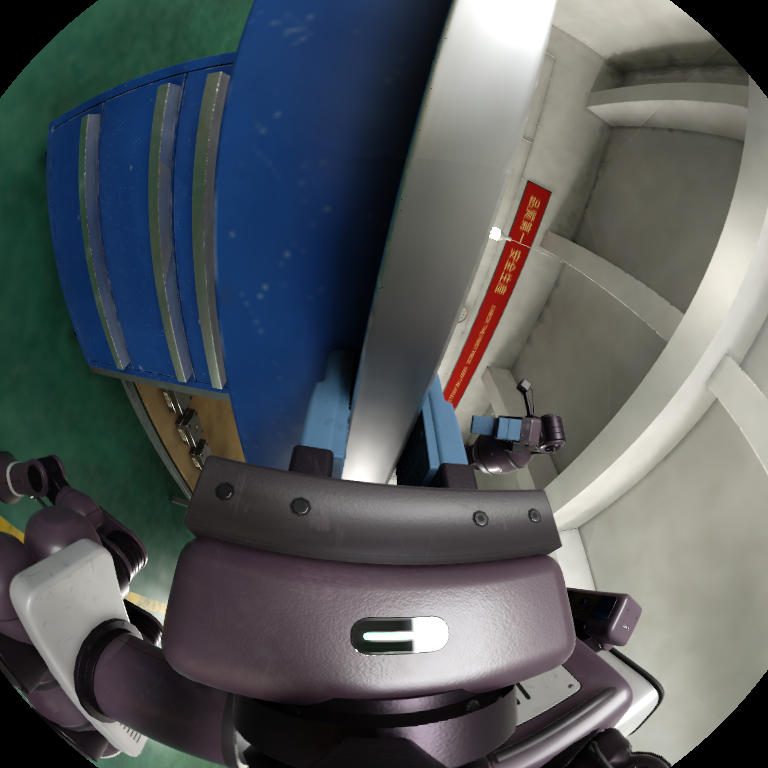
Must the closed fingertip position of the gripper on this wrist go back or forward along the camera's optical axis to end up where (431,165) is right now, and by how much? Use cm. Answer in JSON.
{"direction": "back", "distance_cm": 8.3}

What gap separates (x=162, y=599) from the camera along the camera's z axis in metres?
0.957

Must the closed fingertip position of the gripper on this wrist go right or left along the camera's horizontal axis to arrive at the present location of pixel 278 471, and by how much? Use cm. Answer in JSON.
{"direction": "left", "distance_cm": 2.2}

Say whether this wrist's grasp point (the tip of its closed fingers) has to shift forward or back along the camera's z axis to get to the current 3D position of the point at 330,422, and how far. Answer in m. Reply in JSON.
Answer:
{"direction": "back", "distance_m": 0.046}

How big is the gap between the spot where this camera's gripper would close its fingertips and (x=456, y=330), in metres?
4.242

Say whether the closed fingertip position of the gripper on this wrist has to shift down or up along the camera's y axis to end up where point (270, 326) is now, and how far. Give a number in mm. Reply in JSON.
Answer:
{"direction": "up", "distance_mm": 27}

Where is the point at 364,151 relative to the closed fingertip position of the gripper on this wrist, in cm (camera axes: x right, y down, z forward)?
(-0.3, -7.5, -6.2)

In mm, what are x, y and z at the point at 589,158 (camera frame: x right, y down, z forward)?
(2731, -2997, 2287)

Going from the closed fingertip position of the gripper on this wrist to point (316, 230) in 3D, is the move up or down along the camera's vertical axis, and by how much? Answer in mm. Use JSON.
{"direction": "up", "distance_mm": 55}

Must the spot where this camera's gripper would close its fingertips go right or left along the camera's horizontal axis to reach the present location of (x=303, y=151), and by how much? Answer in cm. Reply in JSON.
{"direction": "left", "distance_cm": 2.2}

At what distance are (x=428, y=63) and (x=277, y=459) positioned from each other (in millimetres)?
210

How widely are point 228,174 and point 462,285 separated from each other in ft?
0.283

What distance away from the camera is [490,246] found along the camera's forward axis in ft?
10.826

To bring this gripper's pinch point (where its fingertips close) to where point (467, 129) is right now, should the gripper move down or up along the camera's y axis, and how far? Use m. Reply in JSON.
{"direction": "up", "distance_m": 0.056}

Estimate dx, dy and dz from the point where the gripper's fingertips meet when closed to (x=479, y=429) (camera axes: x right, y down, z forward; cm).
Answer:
(21.1, 9.6, 46.8)

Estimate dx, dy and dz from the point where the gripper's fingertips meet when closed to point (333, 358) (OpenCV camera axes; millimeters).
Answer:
(-16, -13, -21)

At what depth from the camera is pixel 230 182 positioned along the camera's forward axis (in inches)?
2.83

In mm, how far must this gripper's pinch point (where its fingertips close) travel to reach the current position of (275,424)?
63

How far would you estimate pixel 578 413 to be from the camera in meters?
2.915

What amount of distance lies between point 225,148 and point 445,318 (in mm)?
93
